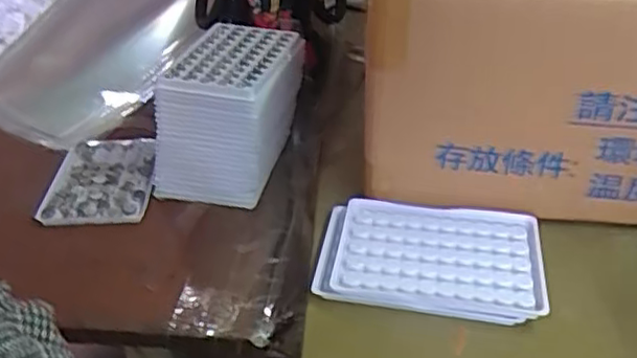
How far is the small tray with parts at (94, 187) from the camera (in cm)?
63.1
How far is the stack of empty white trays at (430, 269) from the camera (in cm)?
45.6
